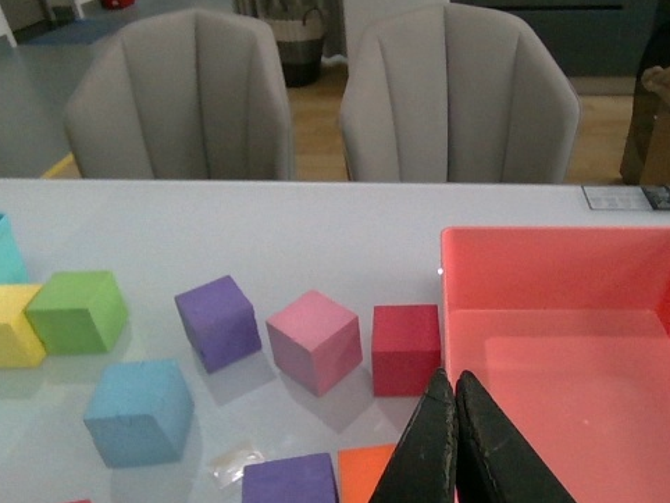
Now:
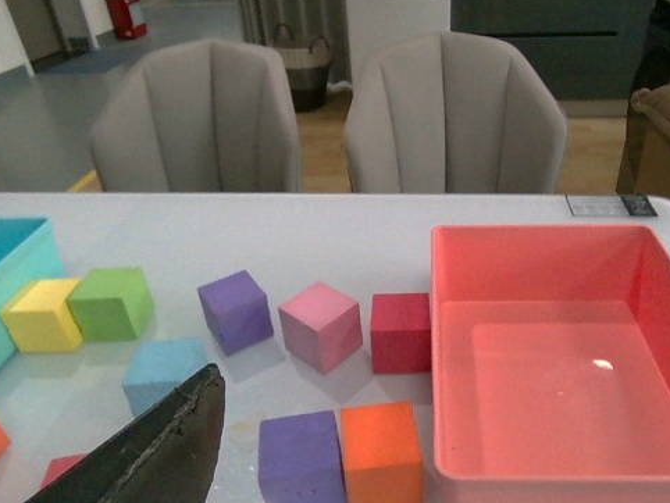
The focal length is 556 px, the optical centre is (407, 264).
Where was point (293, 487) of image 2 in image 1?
out of view
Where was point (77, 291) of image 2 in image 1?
[37, 299]
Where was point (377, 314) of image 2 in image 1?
[379, 330]
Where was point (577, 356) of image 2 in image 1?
[604, 376]
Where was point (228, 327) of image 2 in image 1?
[209, 342]
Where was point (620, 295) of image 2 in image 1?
[650, 304]
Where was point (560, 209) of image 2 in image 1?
[577, 201]
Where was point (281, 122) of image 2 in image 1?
[272, 102]
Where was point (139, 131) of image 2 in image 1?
[118, 110]
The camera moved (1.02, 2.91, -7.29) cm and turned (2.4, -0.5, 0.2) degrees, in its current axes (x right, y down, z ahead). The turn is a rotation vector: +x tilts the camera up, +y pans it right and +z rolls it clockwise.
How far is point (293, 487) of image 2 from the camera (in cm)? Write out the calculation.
In image 1: out of view, so can't triangulate
Depth: about 41.5 cm
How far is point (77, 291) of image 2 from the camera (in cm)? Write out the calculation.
In image 1: (37, 299)
Lens distortion: small
With the camera's turn undone = (37, 299) rotated by (-2.4, 0.5, -0.2) degrees = (43, 323)
Parallax in x = 43 - 77 = -34 px
Pixels from centre = 43 - 407 = -364 px
Depth = (focal length * move right - pixels from centre * move ahead) / parallax = (556 * 1.02 - (-364) * (-7.29)) / (-34) = (567.12 - 2653.56) / (-34) = -2086.44 / (-34) = 61.4 cm
